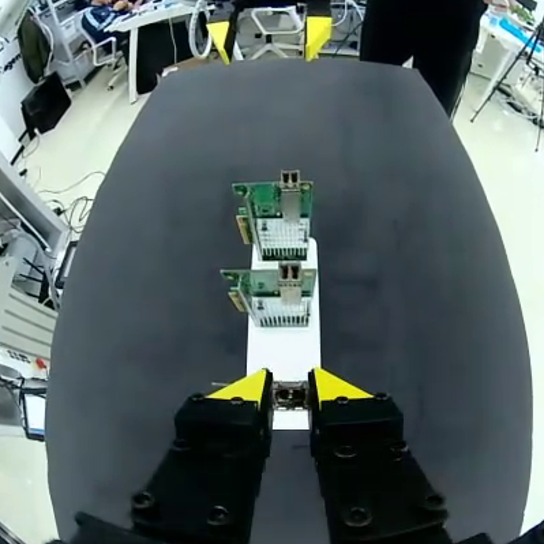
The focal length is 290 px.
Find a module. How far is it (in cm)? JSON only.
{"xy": [276, 214], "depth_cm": 25.1}
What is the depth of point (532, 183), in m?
1.469
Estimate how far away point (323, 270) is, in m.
0.346
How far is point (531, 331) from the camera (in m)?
1.056
